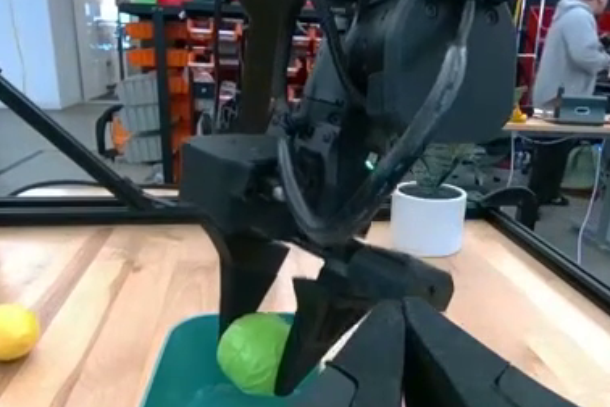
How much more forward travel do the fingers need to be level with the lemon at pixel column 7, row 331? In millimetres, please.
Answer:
Roughly 243 millimetres
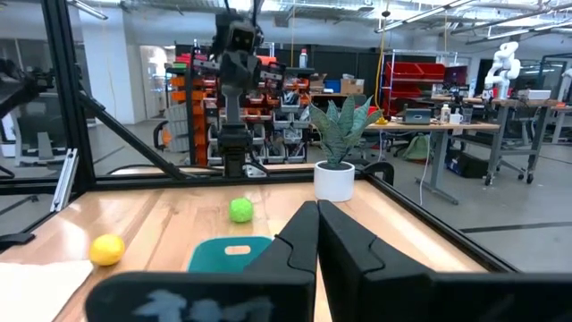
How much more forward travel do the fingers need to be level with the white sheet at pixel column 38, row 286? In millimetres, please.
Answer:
Roughly 181 millimetres
